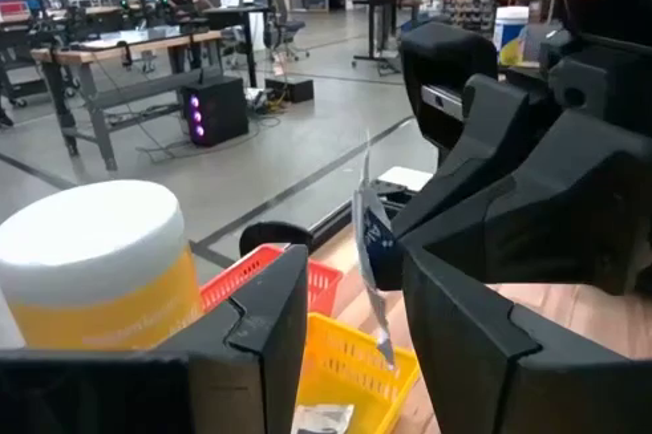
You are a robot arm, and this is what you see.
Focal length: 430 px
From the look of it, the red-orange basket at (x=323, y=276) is 18.5 in from the camera.
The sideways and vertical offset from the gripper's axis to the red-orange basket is 0.3 in left and 7.3 in down.
